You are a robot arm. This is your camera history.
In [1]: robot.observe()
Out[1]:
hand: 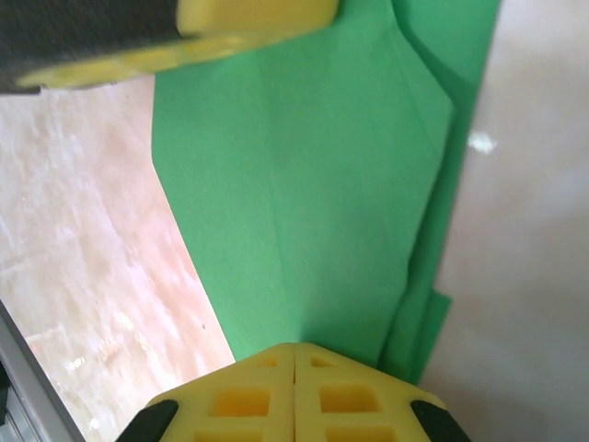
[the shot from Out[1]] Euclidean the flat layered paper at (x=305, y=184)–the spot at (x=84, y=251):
0.120 metres
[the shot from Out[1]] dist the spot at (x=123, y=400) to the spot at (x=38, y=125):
0.131 metres
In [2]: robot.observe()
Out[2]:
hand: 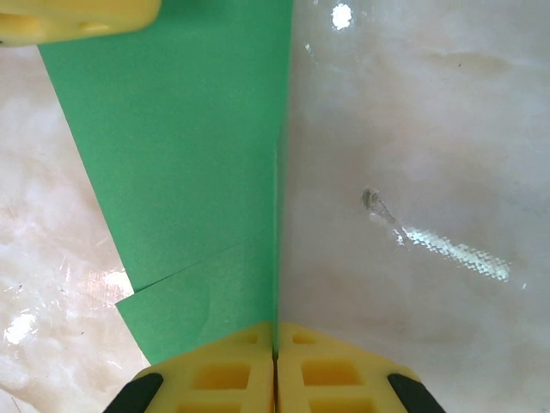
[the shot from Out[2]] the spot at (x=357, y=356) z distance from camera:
0.070 metres
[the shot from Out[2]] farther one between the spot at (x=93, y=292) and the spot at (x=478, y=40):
the spot at (x=93, y=292)
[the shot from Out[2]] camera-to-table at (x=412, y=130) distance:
0.097 metres
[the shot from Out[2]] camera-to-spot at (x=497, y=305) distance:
0.098 metres
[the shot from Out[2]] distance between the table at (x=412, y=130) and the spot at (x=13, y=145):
0.128 metres
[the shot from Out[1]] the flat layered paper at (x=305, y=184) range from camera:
0.088 metres
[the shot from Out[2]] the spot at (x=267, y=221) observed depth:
0.103 metres
